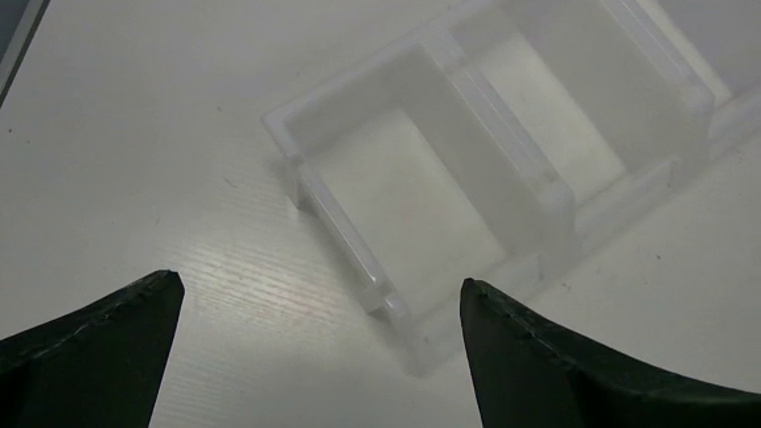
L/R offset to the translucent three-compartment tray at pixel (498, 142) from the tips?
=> right 101 mm
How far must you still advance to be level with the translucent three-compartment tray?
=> 156 mm
